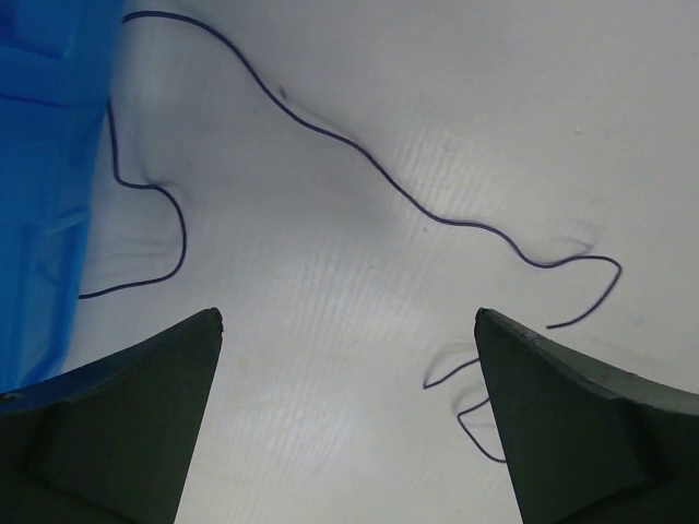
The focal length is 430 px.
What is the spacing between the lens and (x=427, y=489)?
10.69 inches

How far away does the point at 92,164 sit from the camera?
0.562ft

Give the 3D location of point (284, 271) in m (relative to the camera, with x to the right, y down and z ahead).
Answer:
(-0.032, 0.001, 0.205)

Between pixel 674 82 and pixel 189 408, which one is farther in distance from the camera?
pixel 674 82

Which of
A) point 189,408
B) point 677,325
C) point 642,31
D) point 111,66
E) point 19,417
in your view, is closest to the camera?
point 19,417

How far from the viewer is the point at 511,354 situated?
0.384ft

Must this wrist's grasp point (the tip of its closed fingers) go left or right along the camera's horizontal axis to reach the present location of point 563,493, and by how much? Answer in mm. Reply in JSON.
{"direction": "right", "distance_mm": 46}

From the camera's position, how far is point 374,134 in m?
0.18

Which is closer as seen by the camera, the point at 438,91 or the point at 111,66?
the point at 111,66

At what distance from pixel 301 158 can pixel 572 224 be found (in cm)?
13.6

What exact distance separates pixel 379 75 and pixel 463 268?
0.10 meters

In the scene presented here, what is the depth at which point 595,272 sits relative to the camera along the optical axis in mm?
222

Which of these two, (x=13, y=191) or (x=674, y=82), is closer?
(x=13, y=191)

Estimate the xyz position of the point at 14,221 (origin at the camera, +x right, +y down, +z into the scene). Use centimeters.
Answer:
(-10.3, -1.5, 12.9)

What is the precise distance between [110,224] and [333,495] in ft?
0.66

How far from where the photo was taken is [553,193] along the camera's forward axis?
0.667ft

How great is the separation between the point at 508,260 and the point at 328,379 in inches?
4.43

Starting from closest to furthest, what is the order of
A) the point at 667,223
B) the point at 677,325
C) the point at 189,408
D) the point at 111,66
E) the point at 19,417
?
the point at 19,417, the point at 189,408, the point at 111,66, the point at 667,223, the point at 677,325

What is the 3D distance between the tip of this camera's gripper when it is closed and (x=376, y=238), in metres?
0.06

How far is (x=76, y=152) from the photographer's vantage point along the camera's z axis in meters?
0.15

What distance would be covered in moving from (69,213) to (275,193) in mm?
79

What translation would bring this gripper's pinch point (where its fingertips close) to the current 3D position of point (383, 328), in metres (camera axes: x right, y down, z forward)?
(0.018, 0.013, 0.073)

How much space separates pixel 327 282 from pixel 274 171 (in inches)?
2.28

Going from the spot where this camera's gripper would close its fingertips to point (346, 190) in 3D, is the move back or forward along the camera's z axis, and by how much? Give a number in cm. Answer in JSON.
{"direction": "forward", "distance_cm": 4.3}

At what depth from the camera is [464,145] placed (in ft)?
0.62

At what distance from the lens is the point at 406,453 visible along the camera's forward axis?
0.26 metres

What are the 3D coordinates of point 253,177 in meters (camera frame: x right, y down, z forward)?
(-0.043, -0.040, 0.187)
